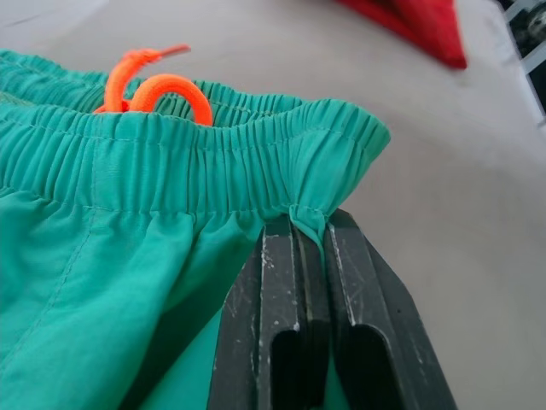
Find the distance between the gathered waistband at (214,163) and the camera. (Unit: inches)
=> Looks like 4.0 in.
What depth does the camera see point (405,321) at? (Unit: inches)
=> About 2.3 in.
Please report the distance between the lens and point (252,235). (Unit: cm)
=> Maybe 9.9 cm.
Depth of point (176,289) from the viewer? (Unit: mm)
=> Point (176,289) sits about 90 mm away.
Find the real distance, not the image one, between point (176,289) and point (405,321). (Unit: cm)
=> It's about 5.9 cm.
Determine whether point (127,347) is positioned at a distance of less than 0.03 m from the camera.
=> No
